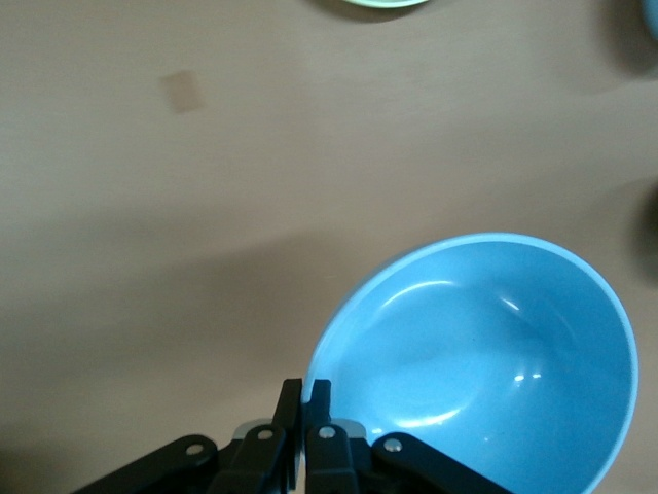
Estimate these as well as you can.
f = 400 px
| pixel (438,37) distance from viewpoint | 0.34 meters |
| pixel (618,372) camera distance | 0.15 meters |
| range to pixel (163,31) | 0.31 meters |
